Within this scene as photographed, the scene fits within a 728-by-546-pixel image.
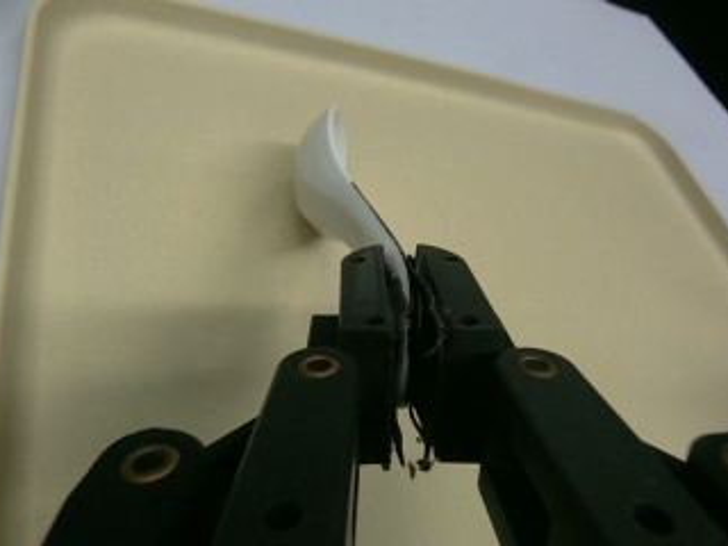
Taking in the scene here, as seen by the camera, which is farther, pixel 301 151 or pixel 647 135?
pixel 647 135

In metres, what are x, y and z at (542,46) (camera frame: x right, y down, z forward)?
(0.138, -0.175, 0.383)

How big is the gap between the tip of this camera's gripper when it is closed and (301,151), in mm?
80

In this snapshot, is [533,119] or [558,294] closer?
[558,294]

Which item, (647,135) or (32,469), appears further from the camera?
(647,135)

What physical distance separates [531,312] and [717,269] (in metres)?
0.172

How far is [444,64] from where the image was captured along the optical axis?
0.890 feet

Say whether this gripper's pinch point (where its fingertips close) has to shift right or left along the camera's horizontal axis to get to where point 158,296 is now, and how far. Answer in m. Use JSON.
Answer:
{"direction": "left", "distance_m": 0.068}

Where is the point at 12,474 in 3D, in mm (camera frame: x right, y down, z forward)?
(-79, 45, 108)

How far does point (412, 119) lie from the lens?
0.251m

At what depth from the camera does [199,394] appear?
0.444ft

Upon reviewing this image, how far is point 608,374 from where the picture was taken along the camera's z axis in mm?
213

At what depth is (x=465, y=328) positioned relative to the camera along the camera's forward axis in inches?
3.09

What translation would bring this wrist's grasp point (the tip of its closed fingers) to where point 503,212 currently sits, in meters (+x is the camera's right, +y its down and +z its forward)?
(0.061, -0.037, 0.128)

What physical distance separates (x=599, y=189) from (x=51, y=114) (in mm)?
278

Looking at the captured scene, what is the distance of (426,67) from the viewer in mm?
266

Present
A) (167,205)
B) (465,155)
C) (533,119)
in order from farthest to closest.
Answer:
1. (533,119)
2. (465,155)
3. (167,205)

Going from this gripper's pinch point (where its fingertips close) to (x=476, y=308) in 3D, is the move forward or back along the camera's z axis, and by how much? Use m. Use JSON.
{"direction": "back", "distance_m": 0.029}

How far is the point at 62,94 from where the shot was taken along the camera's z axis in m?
0.169

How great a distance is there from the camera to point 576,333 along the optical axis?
8.57 inches

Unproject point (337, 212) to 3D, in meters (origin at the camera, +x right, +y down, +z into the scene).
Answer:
(-0.008, -0.017, 0.142)

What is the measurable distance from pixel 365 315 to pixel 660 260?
26.1 cm

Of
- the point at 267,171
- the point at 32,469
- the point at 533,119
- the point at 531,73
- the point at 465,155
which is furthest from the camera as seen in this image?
the point at 531,73

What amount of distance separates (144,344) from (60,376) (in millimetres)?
22

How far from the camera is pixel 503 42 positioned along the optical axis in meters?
0.357

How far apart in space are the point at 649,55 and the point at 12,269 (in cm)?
55.4
